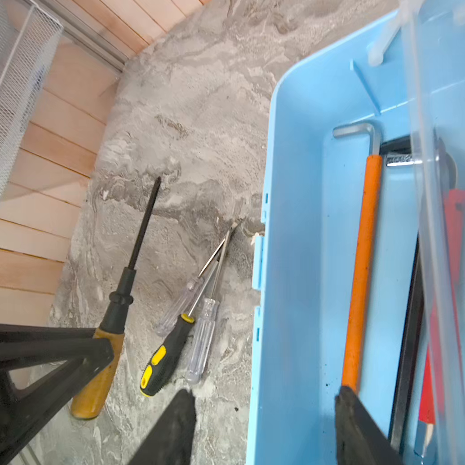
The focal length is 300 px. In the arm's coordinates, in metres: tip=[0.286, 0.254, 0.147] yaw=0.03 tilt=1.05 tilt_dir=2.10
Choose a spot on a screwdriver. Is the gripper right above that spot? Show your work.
Screwdriver: at (89, 400)
Where the gripper would land: (388, 385)
Gap right in the image ≈ -0.160 m
Gap up in the image ≈ -0.007 m
Image right, in the arm's axes = (cos(yaw), sin(yaw)) = (cos(0.03), sin(0.03)) = (1.000, 0.030)
Image up, in the arm's axes = (-sin(yaw), cos(yaw)) = (-0.030, 1.000)
Move = gap right × image right + gap up × image up = -0.160 × (1.000, 0.030) + (-0.007) × (-0.030, 1.000) = (-0.160, -0.012) m
New position = tip + move = (0.286, 0.254) + (-0.160, -0.012) = (0.126, 0.242) m
Distance to move = √((-0.160)² + (-0.012)²) = 0.160 m
Lined up (within 0.02 m)? 0.160 ≥ 0.02, so no
